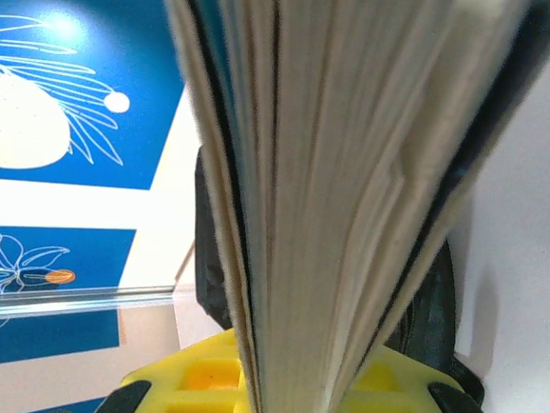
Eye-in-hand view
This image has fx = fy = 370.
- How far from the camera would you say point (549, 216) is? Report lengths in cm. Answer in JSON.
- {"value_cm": 25.2}
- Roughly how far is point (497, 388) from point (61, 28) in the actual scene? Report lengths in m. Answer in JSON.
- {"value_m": 0.592}
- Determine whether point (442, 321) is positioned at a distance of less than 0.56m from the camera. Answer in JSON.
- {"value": true}
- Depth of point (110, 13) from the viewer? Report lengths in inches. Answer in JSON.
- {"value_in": 18.4}
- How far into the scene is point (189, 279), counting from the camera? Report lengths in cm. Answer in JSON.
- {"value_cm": 89.3}
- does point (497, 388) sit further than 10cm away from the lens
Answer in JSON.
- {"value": true}
